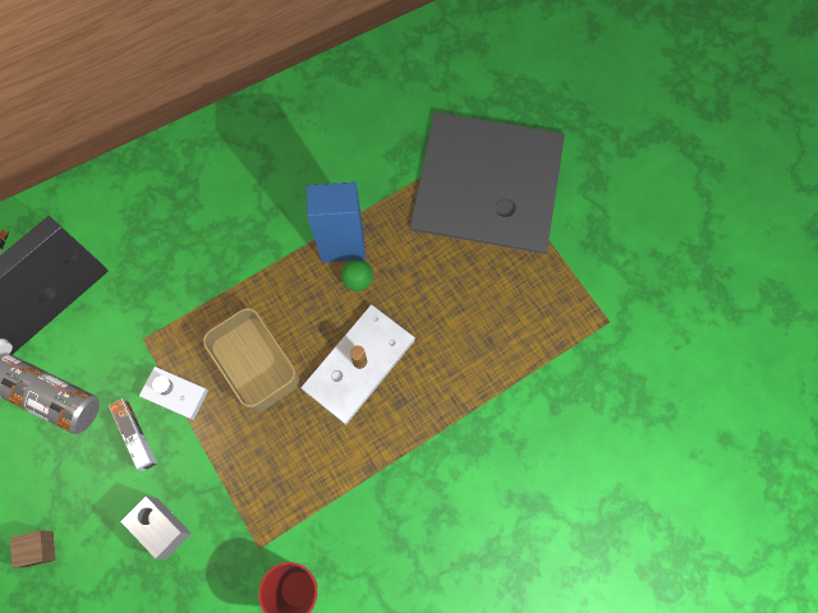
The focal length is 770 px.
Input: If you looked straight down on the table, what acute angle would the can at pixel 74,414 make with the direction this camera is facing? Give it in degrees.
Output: Around 64 deg
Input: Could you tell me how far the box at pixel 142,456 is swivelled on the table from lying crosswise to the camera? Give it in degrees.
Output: Around 61 deg
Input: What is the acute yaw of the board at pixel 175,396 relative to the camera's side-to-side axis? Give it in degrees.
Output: Around 23 deg
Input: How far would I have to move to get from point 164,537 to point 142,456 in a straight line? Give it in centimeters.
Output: Around 10.5 cm
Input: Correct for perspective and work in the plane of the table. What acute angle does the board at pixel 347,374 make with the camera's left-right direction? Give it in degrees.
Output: Around 52 deg
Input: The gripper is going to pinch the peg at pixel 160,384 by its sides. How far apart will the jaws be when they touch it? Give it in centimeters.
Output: Around 2.1 cm
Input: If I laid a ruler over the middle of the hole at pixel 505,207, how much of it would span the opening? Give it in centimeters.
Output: Around 2.9 cm
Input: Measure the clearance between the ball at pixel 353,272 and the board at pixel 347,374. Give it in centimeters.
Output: Around 2.2 cm
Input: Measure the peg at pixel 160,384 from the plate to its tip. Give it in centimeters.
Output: Around 1.7 cm
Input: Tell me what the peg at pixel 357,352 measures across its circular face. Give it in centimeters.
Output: Around 1.9 cm
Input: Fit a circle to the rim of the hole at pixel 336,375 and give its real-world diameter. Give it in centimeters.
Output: Around 1.6 cm
